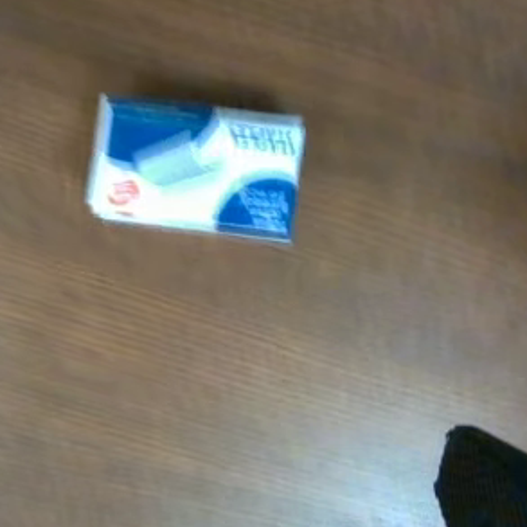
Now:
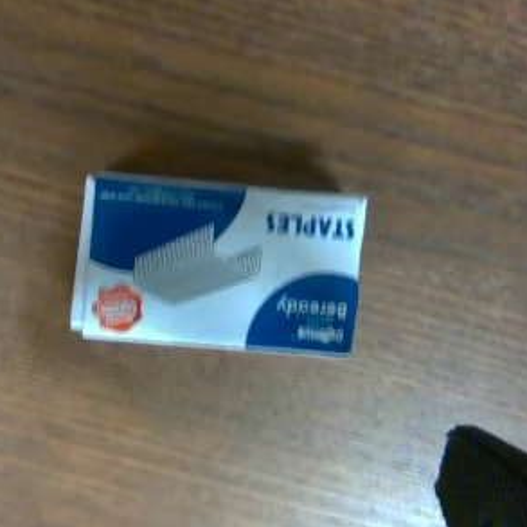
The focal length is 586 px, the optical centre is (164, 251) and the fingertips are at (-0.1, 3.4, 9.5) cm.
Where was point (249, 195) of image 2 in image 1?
[217, 111]
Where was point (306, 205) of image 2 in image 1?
[259, 121]
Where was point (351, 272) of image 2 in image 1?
[293, 174]
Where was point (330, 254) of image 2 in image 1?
[277, 158]
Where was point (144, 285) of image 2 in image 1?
[141, 174]
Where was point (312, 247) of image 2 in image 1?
[263, 152]
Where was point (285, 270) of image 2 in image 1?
[244, 169]
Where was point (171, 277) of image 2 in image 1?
[161, 169]
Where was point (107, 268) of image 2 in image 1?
[114, 160]
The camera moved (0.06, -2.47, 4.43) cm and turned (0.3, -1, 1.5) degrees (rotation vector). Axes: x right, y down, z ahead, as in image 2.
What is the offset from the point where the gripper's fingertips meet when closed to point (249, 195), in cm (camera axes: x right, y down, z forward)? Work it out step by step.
Match in image 1: (217, 111)
Lens distortion: small
With the camera's turn undone = (217, 111) rotated by (-0.3, 1, -1.5) degrees = (224, 113)
Parallax in y = 113 - 195 = -82 px
Pixels from centre = 113 - 251 = -138 px
Depth = (focal length * move down - pixels from centre * move ahead) / parallax = (586 * (-2.47) - (-138) * 4.43) / (-82) = (-1447.42 - (-611.34)) / (-82) = -836.08 / (-82) = 10.2 cm
Right of the camera = (x - centre x) * depth / focal length = (249 - 164) * 10.2 / 586 = 1.5 cm
Down from the camera = (y - centre y) * depth / focal length = (195 - 251) * 10.2 / 586 = -1.0 cm
From the fingertips = (right, down, depth) - fingertips = (1.5, -1.0, 10.2) - (-0.1, 3.4, 9.5) = (1.6, -4.4, 0.7) cm
Would closing now pinch that exact spot? no
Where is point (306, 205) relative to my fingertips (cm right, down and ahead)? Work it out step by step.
Match in image 1: (259, 121)
Lens distortion: small
With the camera's turn undone = (259, 121) rotated by (-0.3, 1, -1.5) degrees = (266, 121)
Parallax in y = 121 - 205 = -84 px
Pixels from centre = 121 - 251 = -130 px
Depth = (focal length * move down - pixels from centre * move ahead) / parallax = (586 * (-2.47) - (-130) * 4.43) / (-84) = (-1447.42 - (-575.9)) / (-84) = -871.52 / (-84) = 10.4 cm
Right of the camera = (x - centre x) * depth / focal length = (306 - 164) * 10.4 / 586 = 2.5 cm
Down from the camera = (y - centre y) * depth / focal length = (205 - 251) * 10.4 / 586 = -0.8 cm
From the fingertips = (right, down, depth) - fingertips = (2.5, -0.8, 10.4) - (-0.1, 3.4, 9.5) = (2.6, -4.2, 0.9) cm
Would closing now pinch that exact spot? no
